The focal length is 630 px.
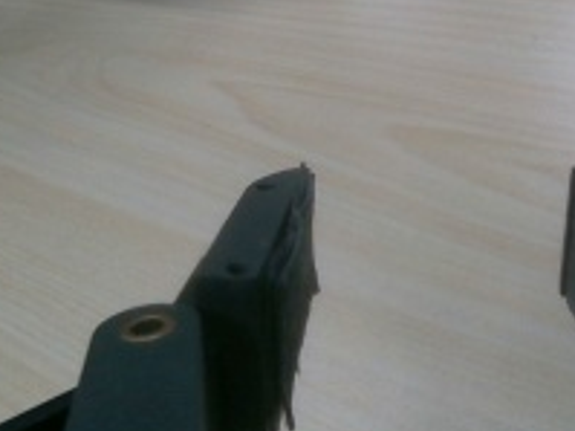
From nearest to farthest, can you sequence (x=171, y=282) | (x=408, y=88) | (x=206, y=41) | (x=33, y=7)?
(x=171, y=282) → (x=408, y=88) → (x=206, y=41) → (x=33, y=7)

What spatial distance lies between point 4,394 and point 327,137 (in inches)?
5.06

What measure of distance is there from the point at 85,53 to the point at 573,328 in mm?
266

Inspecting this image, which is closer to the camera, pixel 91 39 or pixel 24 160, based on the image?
pixel 24 160

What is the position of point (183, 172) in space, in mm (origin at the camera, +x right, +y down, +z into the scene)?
(-37, -17, 241)

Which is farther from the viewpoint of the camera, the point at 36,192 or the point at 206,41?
the point at 206,41

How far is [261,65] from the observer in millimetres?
272

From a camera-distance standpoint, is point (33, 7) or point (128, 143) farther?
point (33, 7)

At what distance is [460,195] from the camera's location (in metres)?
0.193

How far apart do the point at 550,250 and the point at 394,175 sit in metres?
0.058

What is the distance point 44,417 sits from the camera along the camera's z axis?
7.0 cm

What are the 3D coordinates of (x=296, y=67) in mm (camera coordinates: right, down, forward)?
(4, -62, 264)

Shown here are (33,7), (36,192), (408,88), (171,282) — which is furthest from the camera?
(33,7)

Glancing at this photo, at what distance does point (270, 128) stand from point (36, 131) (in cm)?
11.1

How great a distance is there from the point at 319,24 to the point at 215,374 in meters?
0.230

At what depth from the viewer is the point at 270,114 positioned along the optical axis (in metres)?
0.248

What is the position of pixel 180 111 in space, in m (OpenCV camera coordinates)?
(-0.043, -0.043, 0.267)

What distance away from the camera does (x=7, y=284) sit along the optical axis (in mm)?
230

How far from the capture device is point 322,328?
0.179m

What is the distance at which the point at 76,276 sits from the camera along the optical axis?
22.2cm

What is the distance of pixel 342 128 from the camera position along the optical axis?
230mm

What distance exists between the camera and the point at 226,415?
80mm

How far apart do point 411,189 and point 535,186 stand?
3.9 cm
